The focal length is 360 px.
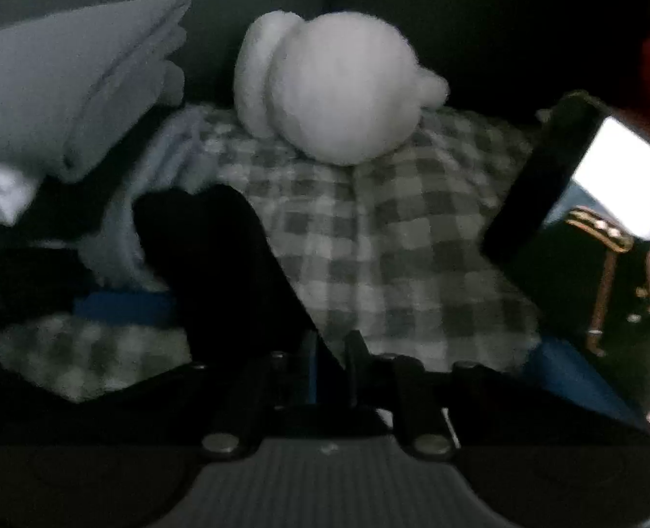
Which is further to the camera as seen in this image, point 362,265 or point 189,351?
point 362,265

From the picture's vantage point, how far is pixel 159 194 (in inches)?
7.03

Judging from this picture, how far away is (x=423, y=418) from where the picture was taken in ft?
0.217

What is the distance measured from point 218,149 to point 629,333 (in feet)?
0.938

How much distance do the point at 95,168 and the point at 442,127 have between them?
248mm

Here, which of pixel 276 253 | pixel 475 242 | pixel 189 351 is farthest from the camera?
pixel 276 253

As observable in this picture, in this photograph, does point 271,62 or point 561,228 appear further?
point 271,62

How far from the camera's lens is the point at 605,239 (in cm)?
9.5

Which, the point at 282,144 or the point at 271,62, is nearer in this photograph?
the point at 271,62

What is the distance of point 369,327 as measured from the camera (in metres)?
0.174

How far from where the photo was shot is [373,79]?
0.653ft

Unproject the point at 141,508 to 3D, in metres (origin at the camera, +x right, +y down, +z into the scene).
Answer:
(-0.027, 0.036, 0.038)

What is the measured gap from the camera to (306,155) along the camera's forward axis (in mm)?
262

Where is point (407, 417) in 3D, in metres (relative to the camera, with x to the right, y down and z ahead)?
(0.016, 0.031, 0.066)

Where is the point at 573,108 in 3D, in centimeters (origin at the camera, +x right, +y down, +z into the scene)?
(8.8, -5.4, 9.6)

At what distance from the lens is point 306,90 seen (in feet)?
0.663

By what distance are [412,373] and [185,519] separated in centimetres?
6.7

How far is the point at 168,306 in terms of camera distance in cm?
17.0

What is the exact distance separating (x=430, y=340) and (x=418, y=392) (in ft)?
0.310

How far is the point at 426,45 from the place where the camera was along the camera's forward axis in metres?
0.284

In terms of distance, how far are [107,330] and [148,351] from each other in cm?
3.0

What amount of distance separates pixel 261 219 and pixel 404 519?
19.7 cm

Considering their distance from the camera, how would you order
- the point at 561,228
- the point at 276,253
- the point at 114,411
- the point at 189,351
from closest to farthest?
the point at 114,411 → the point at 561,228 → the point at 189,351 → the point at 276,253
